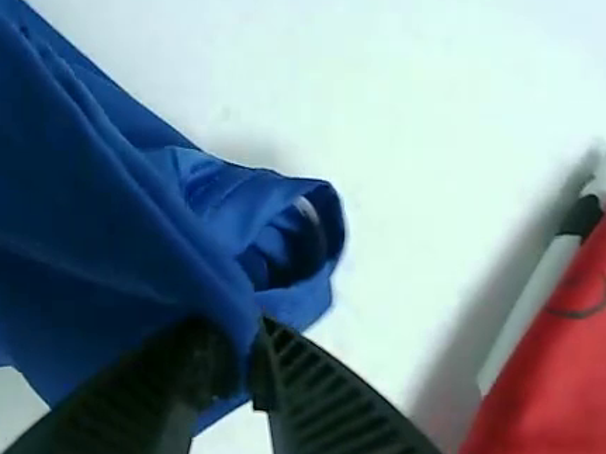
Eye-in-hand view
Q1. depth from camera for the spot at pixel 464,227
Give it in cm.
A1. 26.3

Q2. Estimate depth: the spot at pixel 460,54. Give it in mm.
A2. 276

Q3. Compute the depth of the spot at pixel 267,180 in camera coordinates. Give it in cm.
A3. 21.5

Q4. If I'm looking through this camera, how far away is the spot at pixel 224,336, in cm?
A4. 13.3

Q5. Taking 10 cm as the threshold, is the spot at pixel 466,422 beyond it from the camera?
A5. Yes.

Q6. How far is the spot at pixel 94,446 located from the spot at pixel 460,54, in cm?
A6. 23.5

